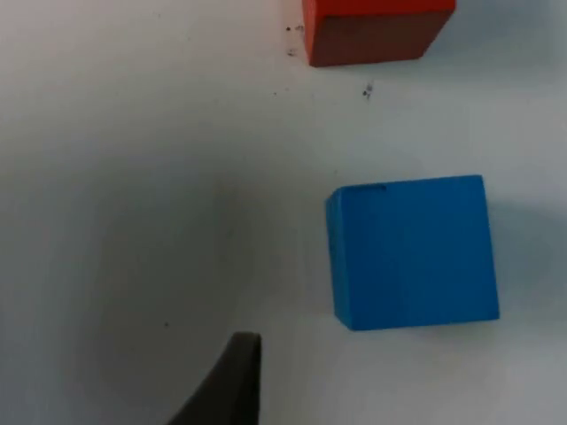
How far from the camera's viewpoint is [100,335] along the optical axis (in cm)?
23.9

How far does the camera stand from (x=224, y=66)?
24.4 centimetres

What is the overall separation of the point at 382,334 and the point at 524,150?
105 mm

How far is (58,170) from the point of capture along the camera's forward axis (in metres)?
0.240

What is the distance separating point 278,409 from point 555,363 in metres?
0.125

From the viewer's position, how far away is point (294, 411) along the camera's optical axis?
239 millimetres

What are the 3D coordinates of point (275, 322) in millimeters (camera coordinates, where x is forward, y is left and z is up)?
(240, 3, -42)

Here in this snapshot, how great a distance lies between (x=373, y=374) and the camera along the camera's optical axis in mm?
240

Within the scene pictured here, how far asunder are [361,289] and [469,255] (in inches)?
1.56

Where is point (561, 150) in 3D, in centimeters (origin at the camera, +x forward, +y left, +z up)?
(24.7, -12.6, 3.5)

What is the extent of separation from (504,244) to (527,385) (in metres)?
0.063

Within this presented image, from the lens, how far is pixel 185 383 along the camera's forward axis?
9.39 inches

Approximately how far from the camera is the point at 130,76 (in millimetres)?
242

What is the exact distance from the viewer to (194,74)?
0.243m

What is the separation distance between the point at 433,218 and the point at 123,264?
13.5cm

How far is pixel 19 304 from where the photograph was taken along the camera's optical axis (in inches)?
9.41

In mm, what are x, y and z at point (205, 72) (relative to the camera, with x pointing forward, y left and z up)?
(243, 35, 70)

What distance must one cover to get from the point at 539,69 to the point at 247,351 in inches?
8.43
